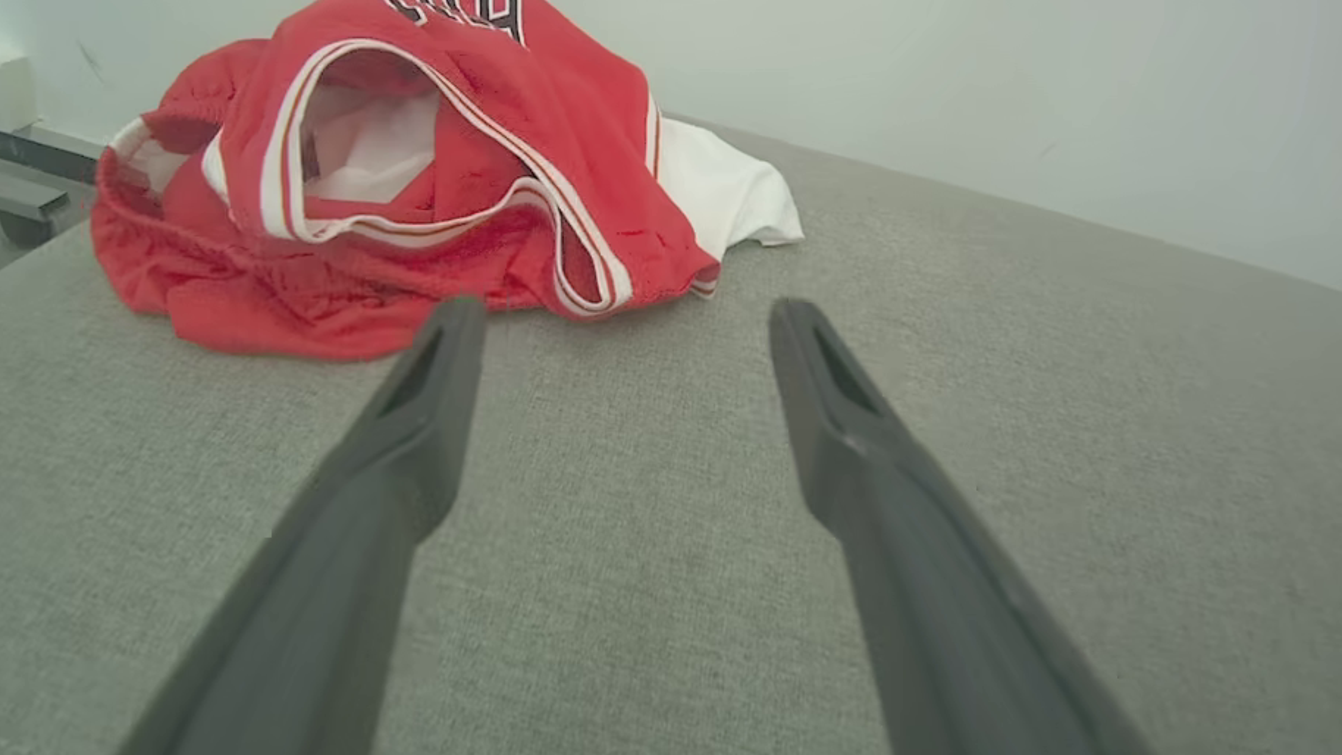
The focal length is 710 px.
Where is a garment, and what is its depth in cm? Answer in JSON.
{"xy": [407, 154], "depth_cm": 29.8}
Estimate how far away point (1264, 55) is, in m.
0.601
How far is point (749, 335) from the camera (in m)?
0.304
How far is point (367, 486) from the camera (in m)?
0.074
